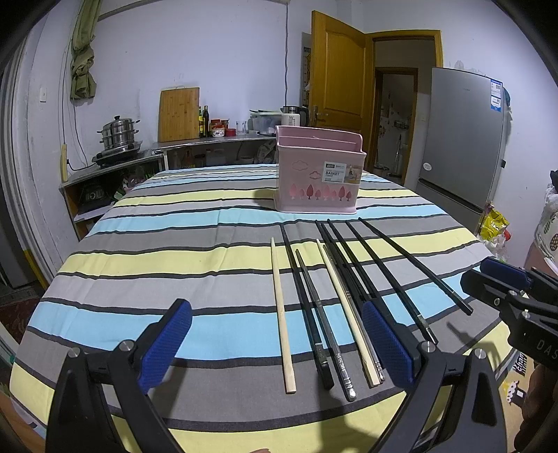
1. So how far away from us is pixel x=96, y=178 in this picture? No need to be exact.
about 100 cm
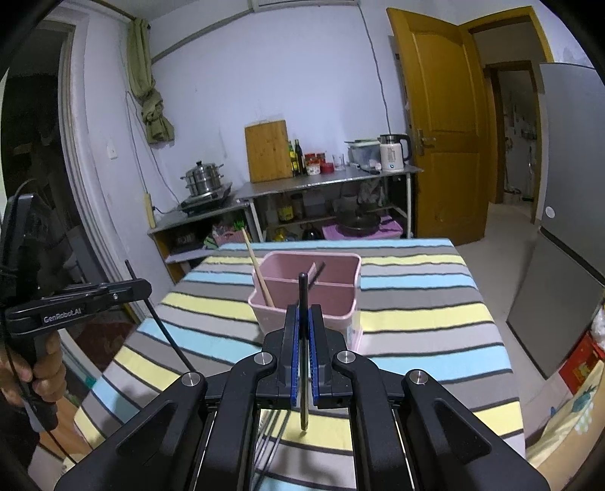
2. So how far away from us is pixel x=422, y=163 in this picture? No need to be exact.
about 135 cm
